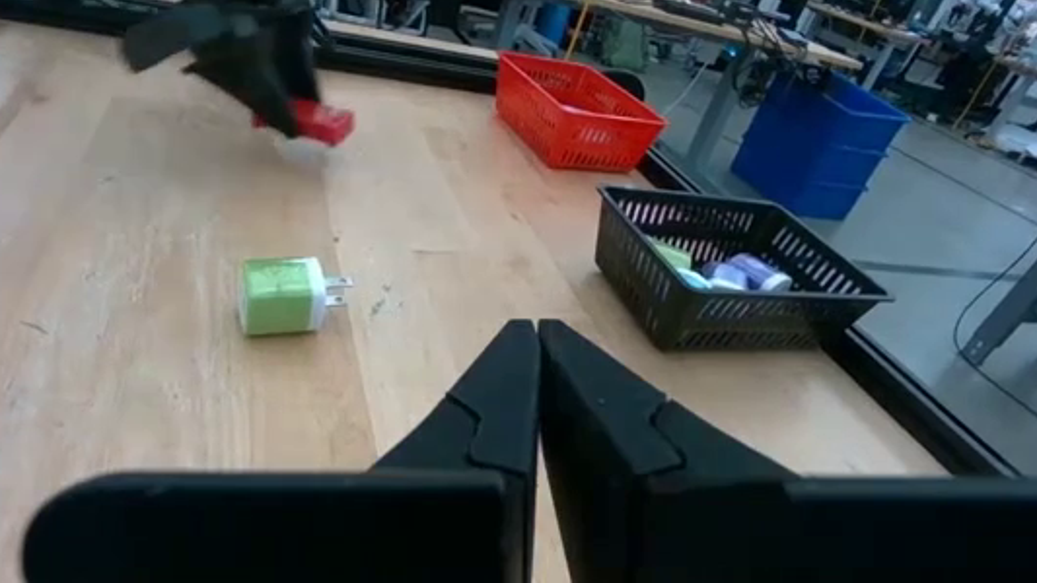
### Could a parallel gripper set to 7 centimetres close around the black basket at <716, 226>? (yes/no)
no

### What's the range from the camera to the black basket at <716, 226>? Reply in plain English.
As far as I can tell, the black basket at <716, 226> is 44.0 centimetres from the camera.

